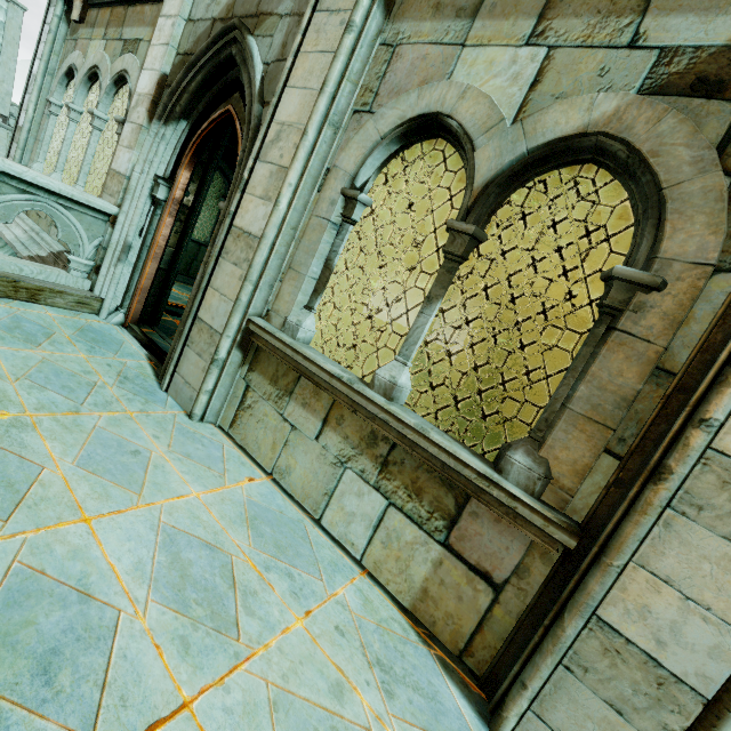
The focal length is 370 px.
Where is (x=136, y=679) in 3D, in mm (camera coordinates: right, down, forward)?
(-835, 1143, 1332)

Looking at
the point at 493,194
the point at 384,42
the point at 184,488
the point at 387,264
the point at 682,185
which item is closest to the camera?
the point at 682,185

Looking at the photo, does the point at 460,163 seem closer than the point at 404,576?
No

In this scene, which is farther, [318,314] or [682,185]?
[318,314]

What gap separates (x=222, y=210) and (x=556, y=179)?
2738 mm

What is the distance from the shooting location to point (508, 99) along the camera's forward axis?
85.3 inches

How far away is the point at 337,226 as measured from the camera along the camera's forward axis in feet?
9.21

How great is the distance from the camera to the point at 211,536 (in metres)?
2.09

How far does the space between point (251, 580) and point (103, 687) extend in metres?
0.74

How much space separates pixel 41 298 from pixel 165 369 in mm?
1765

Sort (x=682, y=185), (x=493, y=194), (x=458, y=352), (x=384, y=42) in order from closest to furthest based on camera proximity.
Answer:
(x=682, y=185)
(x=493, y=194)
(x=384, y=42)
(x=458, y=352)

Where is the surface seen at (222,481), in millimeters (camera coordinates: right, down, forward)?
(-1015, 821, 2588)

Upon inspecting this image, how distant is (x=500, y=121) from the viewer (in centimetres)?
217

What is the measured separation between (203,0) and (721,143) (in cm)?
483

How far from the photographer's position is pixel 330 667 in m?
1.69

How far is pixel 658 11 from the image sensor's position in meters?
1.82

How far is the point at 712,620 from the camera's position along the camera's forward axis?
1.41 m

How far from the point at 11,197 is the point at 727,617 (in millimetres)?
5992

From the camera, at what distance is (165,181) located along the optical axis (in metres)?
4.11

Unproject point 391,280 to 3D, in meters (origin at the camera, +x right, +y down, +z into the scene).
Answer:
(1.19, -3.93, 16.88)

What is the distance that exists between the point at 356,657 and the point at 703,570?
5.09 ft

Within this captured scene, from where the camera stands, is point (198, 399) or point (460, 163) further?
point (198, 399)

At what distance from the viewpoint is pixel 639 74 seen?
184 cm
